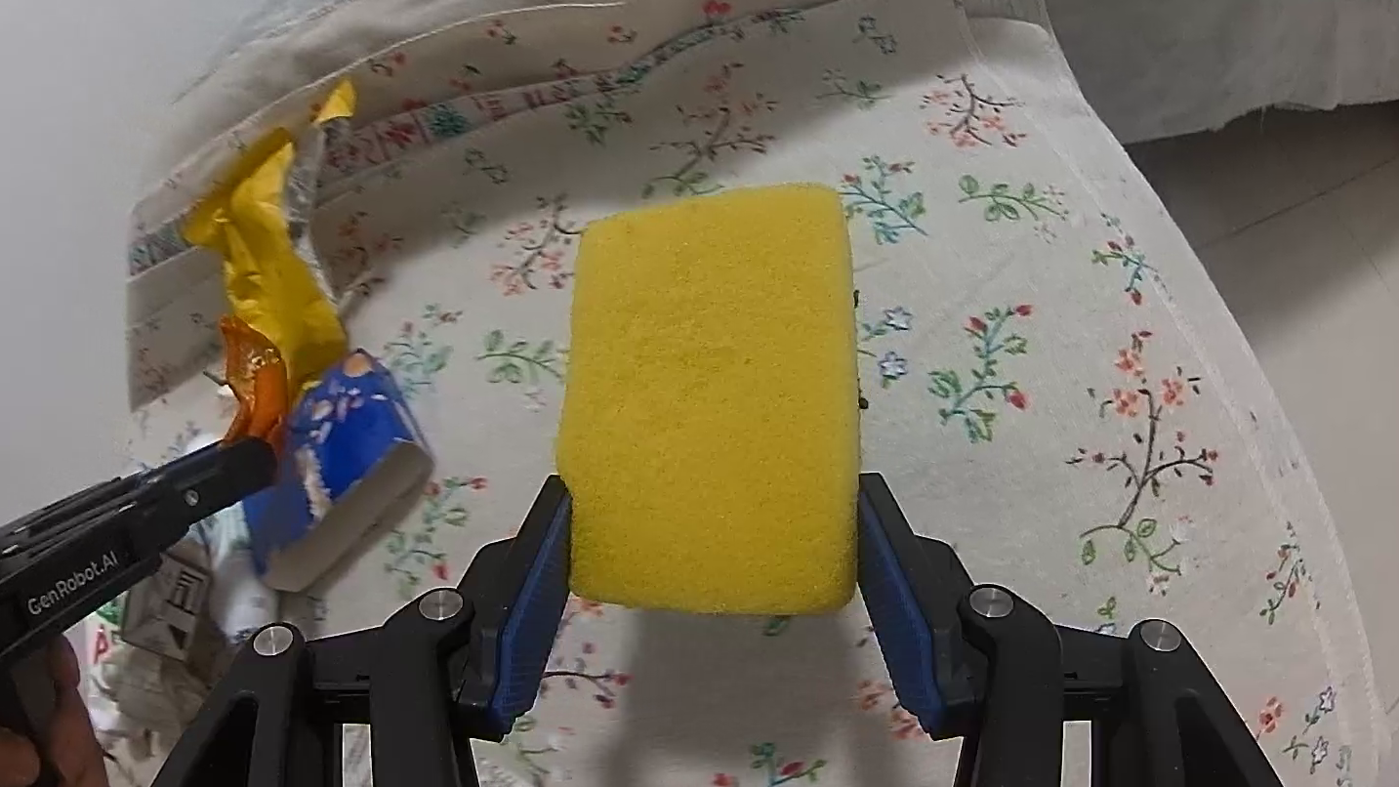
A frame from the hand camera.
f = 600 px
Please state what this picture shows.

The picture shows a gripper holding a yellow sponge above a floral-patterned cloth, with assorted packaging and a second gripper at the left.

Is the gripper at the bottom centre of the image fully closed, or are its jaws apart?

Its jaws are apart, closed only as far as the object held between them.

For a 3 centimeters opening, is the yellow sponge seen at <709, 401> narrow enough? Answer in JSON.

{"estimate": false}

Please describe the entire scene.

A black gripper with blue inner pads holds a rectangular yellow sponge over a white cloth printed with flowers and branches. On the left, a hand operates another black device marked "GenRobot.AI" near a pile of items that includes a yellow wrapper, an orange wrapper and a torn blue carton. A pale floor is visible beyond the edge of the cloth on the right.

